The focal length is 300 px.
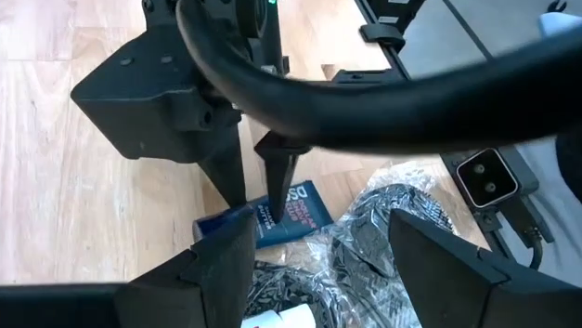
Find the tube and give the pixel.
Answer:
(282, 319)

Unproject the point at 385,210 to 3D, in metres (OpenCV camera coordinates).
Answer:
(0.072, 0.035, 0.229)

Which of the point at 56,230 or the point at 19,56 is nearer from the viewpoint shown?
the point at 56,230

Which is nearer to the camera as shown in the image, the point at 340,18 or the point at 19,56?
the point at 19,56

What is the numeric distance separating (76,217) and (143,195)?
0.04m

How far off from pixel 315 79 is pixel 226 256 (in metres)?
0.27

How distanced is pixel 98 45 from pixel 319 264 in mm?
274

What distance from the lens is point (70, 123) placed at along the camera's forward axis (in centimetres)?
23.3

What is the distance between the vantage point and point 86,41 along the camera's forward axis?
0.28 metres

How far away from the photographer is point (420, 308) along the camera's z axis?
84mm

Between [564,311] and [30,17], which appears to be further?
[30,17]

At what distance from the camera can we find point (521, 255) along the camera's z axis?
9.99 inches

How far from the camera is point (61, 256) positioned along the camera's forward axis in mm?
187

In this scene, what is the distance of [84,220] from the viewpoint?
20.0cm

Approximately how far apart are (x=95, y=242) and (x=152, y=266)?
41 mm

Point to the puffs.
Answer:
[383,220]

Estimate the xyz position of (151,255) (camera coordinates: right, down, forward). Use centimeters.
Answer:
(-9.2, 6.0, 19.8)

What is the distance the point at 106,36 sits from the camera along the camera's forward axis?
28.4cm

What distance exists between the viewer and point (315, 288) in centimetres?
19.2
